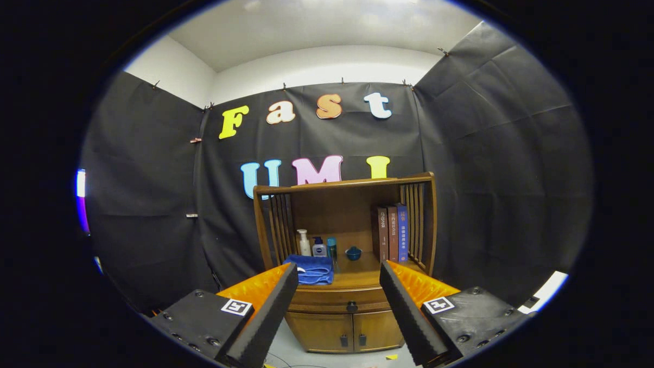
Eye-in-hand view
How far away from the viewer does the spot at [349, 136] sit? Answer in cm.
123.3 centimeters

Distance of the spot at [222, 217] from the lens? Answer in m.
1.198 meters

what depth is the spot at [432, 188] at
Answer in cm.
47.1 centimeters

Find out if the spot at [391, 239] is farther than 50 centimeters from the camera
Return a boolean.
True

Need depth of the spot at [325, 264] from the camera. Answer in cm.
58.6 centimeters

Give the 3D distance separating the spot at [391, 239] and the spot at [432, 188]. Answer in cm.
30.3 centimeters

